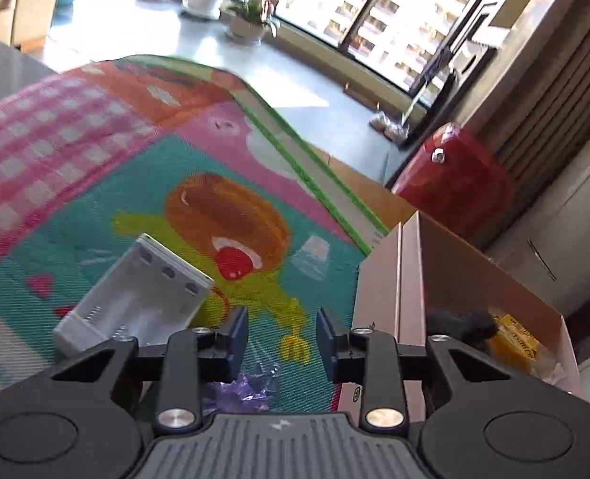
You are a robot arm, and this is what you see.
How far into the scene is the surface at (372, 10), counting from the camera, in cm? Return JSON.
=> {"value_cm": 221.9}
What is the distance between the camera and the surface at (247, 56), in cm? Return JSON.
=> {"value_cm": 201.3}
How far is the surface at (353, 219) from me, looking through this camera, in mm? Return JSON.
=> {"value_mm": 309}
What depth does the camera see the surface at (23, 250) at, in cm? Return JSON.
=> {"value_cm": 14.6}
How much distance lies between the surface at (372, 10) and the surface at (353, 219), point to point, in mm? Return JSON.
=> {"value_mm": 2612}
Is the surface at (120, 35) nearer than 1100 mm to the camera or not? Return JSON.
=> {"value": false}
